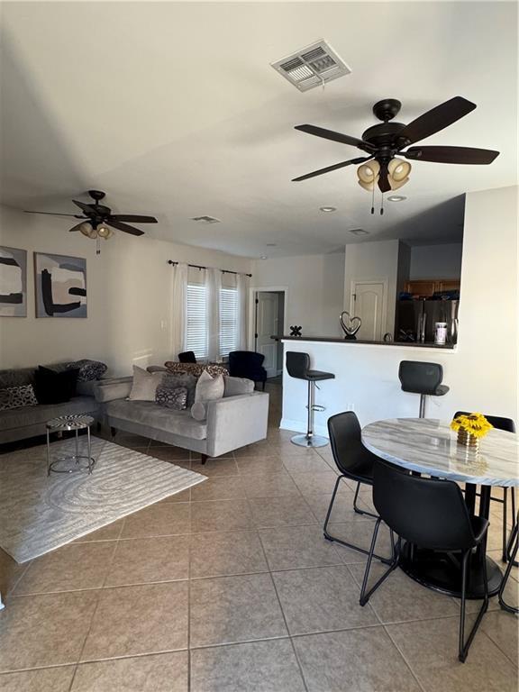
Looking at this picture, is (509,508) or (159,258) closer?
(509,508)

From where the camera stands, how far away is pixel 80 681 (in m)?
1.55

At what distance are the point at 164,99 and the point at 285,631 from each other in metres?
3.02

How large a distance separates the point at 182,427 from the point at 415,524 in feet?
8.43

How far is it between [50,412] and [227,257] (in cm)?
479

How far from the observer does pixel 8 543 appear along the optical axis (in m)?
2.47

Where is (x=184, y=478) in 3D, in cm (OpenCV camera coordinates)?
(-71, 125, 349)

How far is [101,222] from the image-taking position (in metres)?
4.00

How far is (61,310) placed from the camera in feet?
16.9

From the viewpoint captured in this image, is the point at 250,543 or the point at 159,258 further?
the point at 159,258

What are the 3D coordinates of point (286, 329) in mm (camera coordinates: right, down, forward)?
(611, -371, 8250)

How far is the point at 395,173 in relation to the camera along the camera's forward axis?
2.29 meters

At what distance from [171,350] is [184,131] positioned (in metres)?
4.55

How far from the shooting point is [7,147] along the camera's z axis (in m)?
2.91

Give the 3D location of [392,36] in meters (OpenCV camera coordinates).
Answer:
(0.61, -1.41, 1.69)

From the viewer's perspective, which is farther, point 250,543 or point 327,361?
point 327,361

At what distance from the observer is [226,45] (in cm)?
179

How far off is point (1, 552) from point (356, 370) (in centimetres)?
373

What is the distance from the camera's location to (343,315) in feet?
22.7

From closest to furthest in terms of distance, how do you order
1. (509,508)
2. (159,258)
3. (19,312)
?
(509,508) < (19,312) < (159,258)

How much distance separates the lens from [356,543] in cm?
254

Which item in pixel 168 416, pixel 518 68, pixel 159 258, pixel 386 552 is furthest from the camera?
pixel 159 258

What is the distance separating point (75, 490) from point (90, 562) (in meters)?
1.03
